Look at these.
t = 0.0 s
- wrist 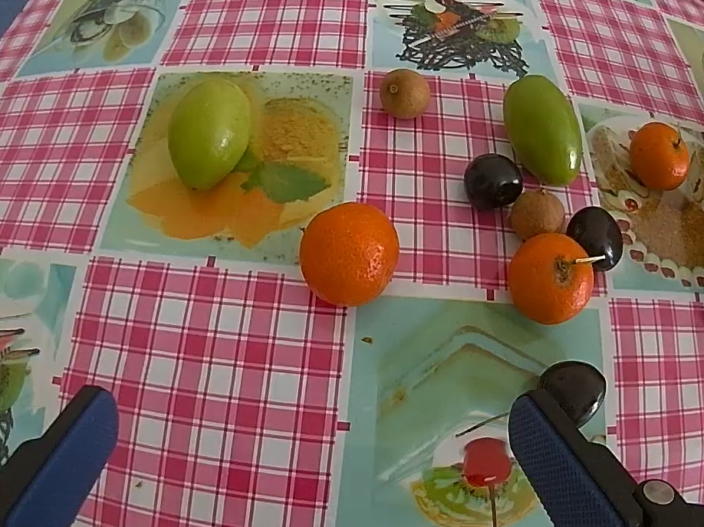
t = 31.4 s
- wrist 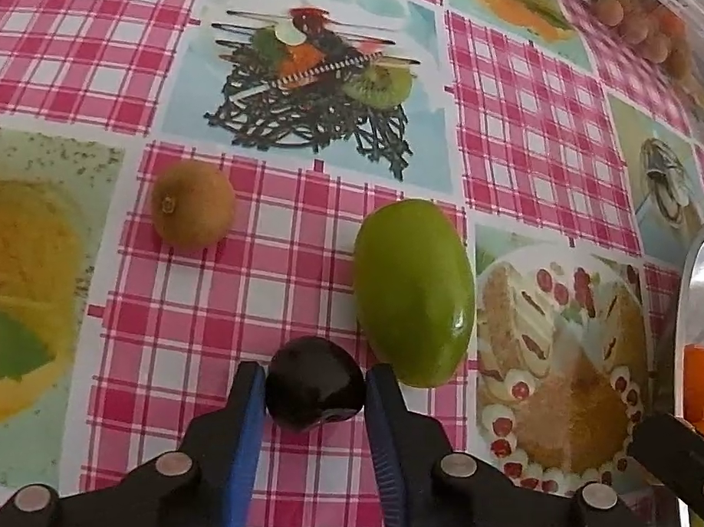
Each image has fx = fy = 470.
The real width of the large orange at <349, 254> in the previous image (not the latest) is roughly four centimetres.
